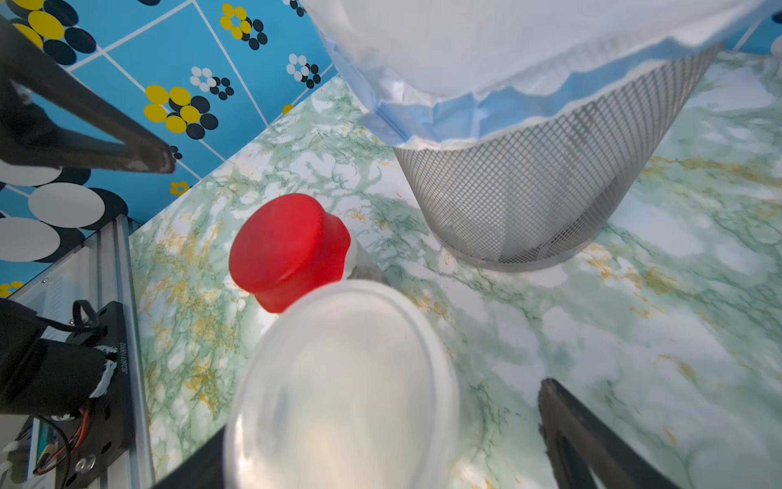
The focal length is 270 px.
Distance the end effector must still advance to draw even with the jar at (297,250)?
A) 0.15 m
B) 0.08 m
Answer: B)
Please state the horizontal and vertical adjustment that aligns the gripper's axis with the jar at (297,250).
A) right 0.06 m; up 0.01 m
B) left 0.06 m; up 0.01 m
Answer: B)
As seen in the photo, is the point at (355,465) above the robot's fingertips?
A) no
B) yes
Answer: A)
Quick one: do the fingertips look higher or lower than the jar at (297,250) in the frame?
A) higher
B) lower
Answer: B)
